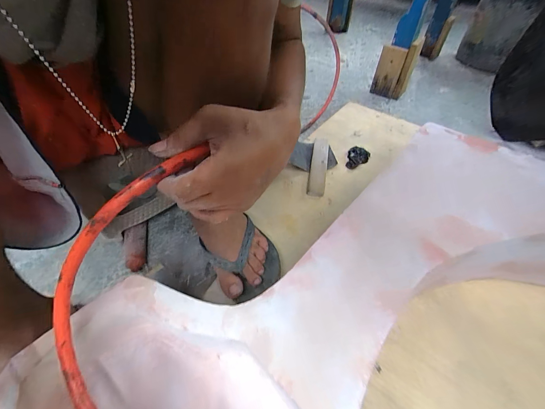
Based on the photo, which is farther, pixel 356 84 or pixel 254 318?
pixel 356 84

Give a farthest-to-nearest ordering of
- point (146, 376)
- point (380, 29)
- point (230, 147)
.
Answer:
point (380, 29) → point (146, 376) → point (230, 147)

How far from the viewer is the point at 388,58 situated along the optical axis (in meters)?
0.88

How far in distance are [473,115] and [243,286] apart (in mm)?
934

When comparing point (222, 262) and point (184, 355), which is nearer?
point (184, 355)

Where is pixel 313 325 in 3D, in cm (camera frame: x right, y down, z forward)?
(4.6, 13.5, 29.0)

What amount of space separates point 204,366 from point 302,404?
0.15 m

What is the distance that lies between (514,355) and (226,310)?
0.43 meters

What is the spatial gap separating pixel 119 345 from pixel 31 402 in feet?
0.30

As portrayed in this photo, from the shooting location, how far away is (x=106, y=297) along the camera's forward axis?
306mm

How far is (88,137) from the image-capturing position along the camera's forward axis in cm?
37.5

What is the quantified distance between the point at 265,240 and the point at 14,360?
34.3cm

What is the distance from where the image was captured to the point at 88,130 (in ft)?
1.20

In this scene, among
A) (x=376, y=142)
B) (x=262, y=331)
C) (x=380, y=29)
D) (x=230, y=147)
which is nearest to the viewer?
(x=230, y=147)

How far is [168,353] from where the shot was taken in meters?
0.34

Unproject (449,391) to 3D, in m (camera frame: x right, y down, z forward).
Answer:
(0.242, 0.257, 0.355)

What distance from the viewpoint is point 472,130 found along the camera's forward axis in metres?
0.79

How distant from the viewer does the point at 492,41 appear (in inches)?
41.91

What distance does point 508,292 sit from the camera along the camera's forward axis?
0.44m

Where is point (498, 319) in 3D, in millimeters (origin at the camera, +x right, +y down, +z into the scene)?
(367, 187, 420)

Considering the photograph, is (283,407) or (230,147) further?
(283,407)

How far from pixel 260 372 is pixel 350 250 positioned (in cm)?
19.3

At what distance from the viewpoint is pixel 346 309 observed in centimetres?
29.9
